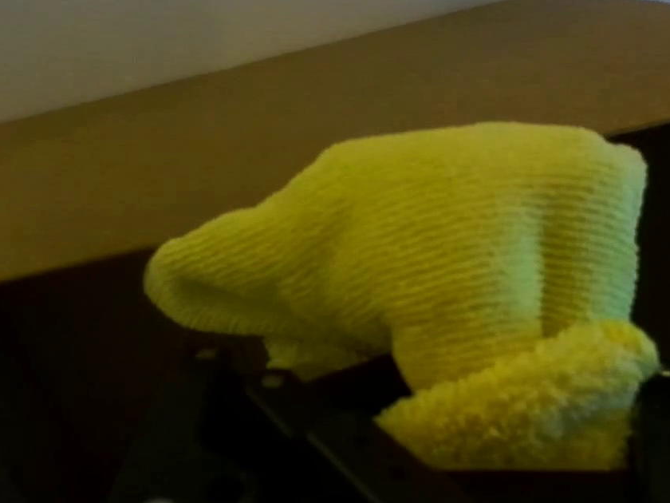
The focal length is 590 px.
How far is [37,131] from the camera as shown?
33.8cm

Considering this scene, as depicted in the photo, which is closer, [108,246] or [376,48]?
[108,246]

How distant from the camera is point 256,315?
0.460 ft

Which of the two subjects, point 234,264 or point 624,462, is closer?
point 624,462

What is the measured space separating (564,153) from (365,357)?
62 millimetres

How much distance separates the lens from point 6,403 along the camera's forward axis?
0.403 m

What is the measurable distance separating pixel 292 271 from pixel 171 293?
32mm

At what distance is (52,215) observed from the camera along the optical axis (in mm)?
192

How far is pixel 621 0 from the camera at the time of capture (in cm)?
30.1

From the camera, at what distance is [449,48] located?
0.291m

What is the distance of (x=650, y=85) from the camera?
17.0cm

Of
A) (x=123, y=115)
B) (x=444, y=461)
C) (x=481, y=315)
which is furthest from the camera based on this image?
(x=123, y=115)

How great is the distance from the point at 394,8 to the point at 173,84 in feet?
0.498

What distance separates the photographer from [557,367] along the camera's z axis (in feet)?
0.338

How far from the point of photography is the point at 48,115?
38.3 centimetres

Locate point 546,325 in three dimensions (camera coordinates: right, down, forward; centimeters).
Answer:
(4.3, 1.5, 11.9)

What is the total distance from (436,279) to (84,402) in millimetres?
405

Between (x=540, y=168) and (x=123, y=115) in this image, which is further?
(x=123, y=115)

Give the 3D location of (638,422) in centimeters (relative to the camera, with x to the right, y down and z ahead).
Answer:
(5.1, 2.9, 9.7)

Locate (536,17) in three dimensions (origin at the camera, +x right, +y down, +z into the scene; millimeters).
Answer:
(106, -123, 308)

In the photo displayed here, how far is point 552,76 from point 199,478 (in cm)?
17.9

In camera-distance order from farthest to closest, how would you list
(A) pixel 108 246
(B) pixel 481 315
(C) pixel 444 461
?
(A) pixel 108 246 > (B) pixel 481 315 > (C) pixel 444 461

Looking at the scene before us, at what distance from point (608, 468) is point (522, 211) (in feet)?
0.163
